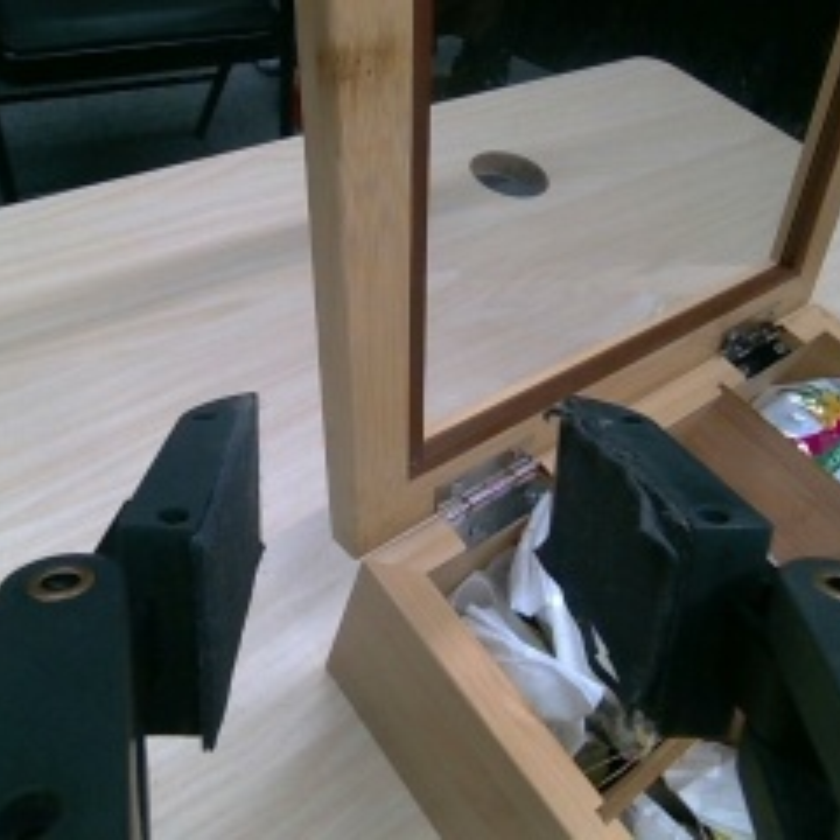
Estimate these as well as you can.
how wide would u say the metal hinge seen at (491, 495) is
No need to be exact. Answer: 17 mm
Next, the distance between the lid seen at (572, 218) and the metal hinge seen at (491, 495). No need to be exact. Answer: 79 mm
Estimate depth: the metal hinge seen at (491, 495). No need to be exact. Answer: 218 mm
